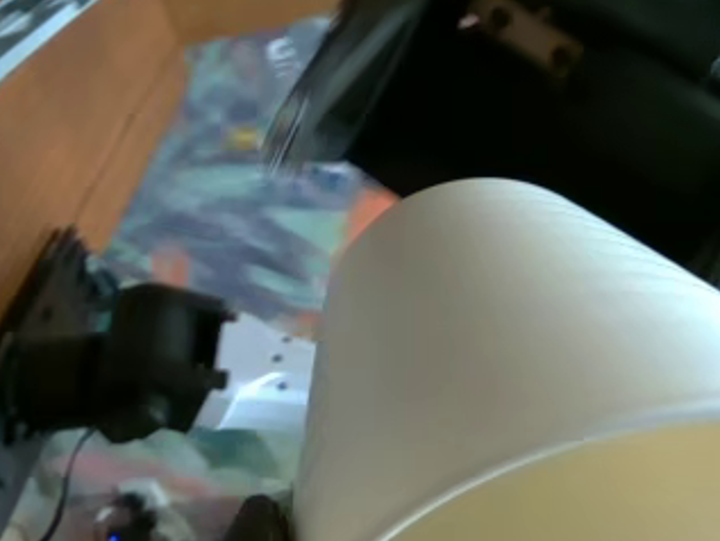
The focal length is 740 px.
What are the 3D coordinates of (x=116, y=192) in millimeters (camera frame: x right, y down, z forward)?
(-233, -75, 688)

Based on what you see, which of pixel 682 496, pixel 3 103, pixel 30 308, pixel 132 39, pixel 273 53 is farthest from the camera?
pixel 273 53

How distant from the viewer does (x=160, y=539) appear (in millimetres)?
1586

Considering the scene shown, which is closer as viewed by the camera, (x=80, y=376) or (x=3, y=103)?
(x=80, y=376)

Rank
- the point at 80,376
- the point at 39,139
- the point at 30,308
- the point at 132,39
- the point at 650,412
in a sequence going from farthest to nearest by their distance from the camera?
the point at 132,39
the point at 39,139
the point at 30,308
the point at 80,376
the point at 650,412

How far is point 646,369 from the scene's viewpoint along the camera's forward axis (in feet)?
0.223

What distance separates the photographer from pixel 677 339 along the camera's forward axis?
73mm

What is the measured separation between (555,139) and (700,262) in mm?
48

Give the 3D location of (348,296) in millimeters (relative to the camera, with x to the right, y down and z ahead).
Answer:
(-2, 4, 117)

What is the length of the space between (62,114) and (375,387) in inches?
24.07

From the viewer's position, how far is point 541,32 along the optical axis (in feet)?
0.653

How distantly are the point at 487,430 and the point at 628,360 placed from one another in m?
0.015

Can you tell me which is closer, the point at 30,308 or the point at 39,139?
the point at 30,308

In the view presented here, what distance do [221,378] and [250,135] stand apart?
23.86 inches

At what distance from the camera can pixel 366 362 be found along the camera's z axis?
0.092m

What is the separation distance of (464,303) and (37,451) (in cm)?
45.5

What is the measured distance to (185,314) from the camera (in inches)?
17.29

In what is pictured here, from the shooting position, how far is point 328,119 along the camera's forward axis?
168 millimetres

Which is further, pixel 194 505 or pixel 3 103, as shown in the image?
pixel 194 505

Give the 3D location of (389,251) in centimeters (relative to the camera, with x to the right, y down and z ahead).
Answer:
(0.4, -0.3, 11.8)

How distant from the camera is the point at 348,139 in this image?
0.208 meters

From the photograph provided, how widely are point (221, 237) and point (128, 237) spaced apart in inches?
5.92

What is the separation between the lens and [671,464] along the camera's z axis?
0.122 m
